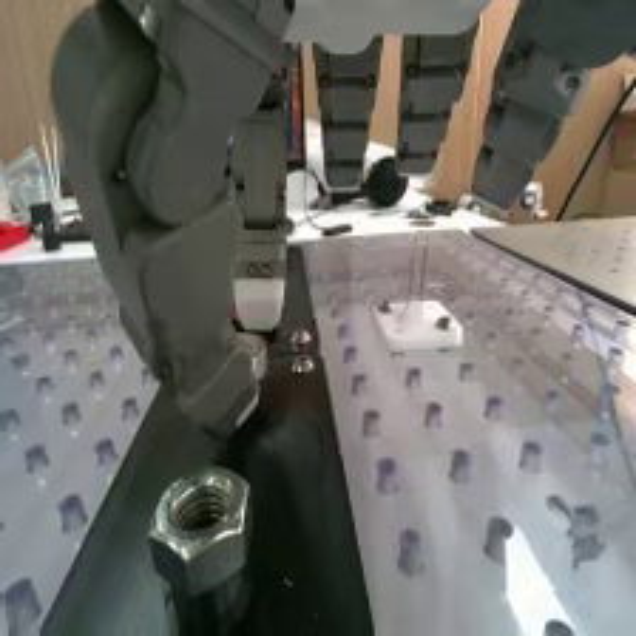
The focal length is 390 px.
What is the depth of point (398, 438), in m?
0.138
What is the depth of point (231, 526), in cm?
7.6
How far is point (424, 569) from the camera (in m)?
0.096
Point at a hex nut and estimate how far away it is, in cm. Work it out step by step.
Location: (211, 540)
Edges: (151, 532), (248, 532)
Size in the image = 248 - 151 = 97 px
True size: about 1.8 cm
Distance = focal length * true size / size in the image = 390 * 1.8 / 97 = 7.2 cm
